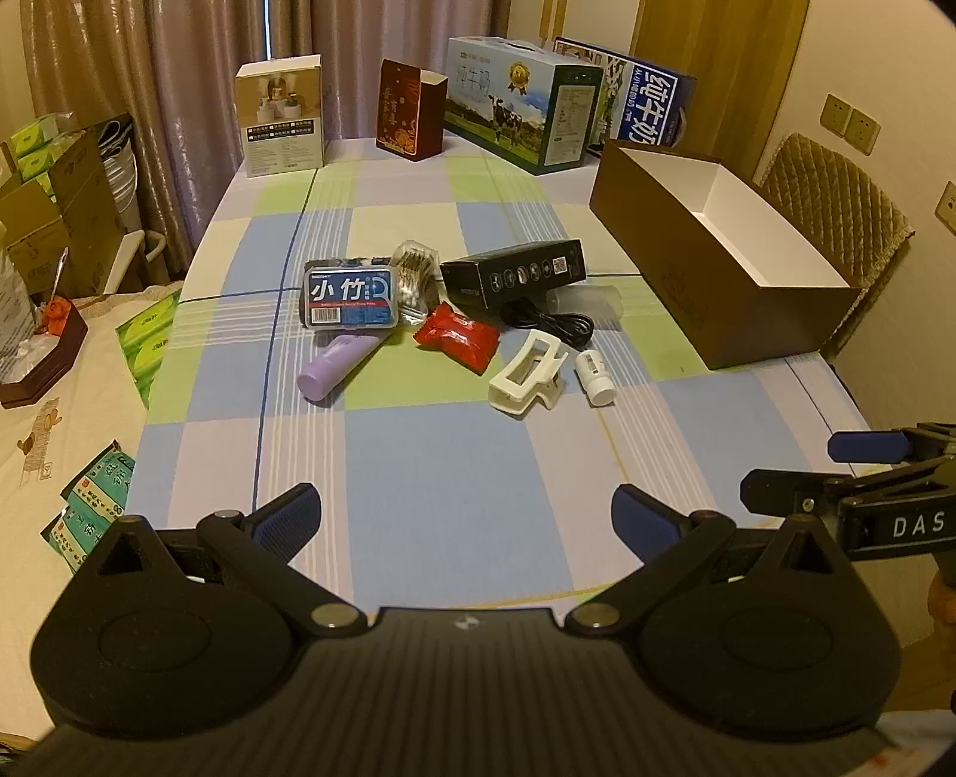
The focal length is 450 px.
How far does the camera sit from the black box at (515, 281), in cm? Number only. 40.6
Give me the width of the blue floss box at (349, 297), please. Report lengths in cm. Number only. 5.6
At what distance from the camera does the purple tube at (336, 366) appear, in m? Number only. 0.359
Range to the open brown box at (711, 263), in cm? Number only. 40.0
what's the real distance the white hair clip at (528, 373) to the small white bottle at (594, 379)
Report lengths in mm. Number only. 58
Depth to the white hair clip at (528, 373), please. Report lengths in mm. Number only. 375
